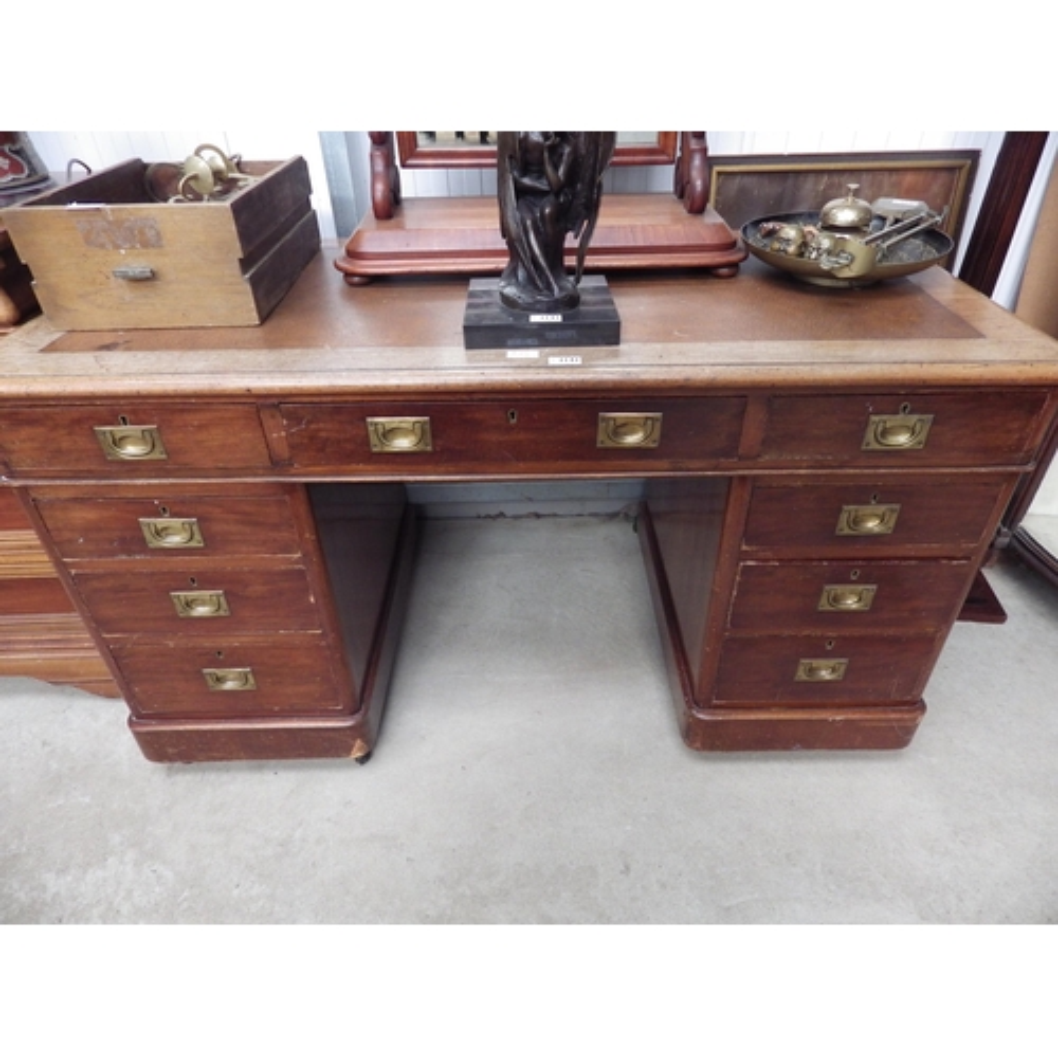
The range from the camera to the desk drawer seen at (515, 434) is 137 centimetres.
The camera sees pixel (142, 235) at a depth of 137 centimetres.
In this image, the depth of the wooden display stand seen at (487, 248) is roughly 155 centimetres.
